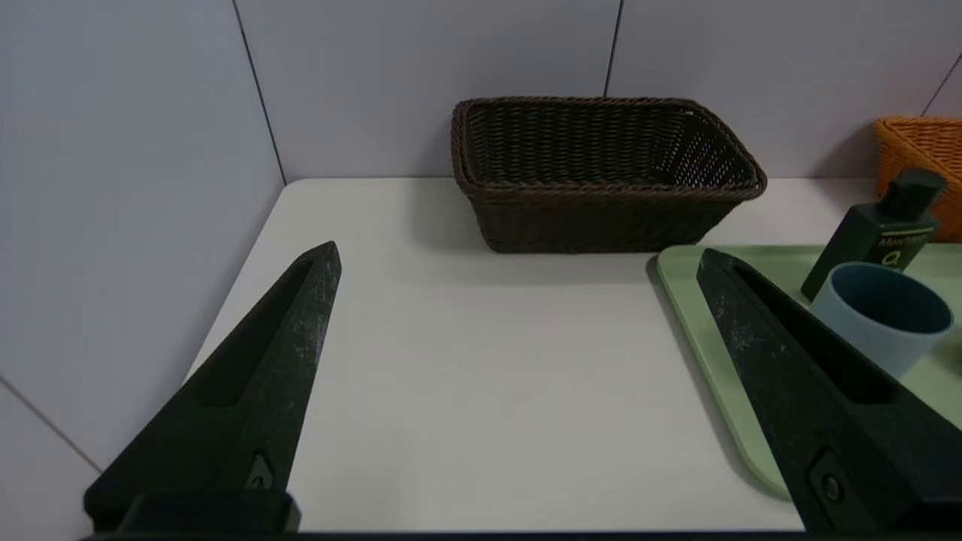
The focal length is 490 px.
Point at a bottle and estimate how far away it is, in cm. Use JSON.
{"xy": [887, 228], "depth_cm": 38.5}
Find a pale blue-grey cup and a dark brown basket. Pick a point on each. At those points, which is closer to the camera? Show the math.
Pale blue-grey cup: pixel (873, 303), depth ≈ 35.4 cm
Dark brown basket: pixel (552, 194), depth ≈ 42.1 cm
Depths: 35.4 < 42.1
Closer: pale blue-grey cup
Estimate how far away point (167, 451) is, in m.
0.066
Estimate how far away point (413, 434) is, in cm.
35.9
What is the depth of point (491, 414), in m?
0.372
